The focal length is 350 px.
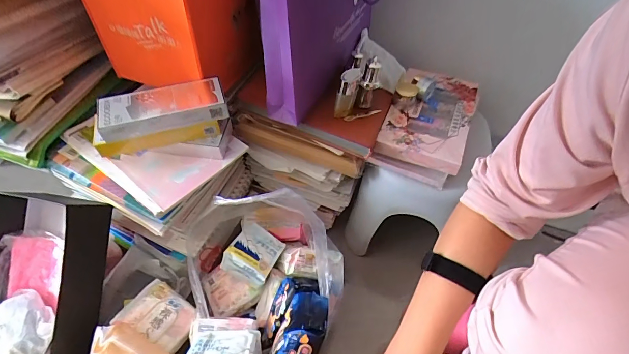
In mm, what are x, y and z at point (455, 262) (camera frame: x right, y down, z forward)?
(155, 94, 386)

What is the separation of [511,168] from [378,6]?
0.392 metres

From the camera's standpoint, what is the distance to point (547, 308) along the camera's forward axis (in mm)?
230

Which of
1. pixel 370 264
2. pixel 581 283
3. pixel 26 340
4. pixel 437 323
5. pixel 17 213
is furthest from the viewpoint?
pixel 370 264

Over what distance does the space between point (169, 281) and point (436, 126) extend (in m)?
0.571

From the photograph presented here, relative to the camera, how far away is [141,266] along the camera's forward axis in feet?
2.173

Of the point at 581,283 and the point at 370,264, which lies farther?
the point at 370,264

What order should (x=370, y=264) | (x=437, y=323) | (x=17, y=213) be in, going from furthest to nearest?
(x=370, y=264), (x=17, y=213), (x=437, y=323)

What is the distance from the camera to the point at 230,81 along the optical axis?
0.737 m

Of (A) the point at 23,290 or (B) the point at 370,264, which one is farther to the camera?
(B) the point at 370,264

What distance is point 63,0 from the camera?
22.42 inches

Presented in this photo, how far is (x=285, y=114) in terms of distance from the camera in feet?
1.874

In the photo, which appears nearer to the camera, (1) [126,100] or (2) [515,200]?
(2) [515,200]

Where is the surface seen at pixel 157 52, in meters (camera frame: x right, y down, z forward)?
(-0.259, -0.206, 0.581)

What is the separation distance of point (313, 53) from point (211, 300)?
49.0cm

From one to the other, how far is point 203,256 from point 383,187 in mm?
357

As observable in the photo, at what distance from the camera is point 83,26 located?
1.984ft

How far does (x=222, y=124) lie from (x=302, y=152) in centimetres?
14.9

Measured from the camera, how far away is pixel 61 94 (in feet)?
2.042

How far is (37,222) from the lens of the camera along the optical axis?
2.058 ft

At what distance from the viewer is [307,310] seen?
51.9 centimetres

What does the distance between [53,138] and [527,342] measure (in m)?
0.727

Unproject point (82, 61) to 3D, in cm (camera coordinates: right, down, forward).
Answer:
(-41.7, -20.8, 63.3)
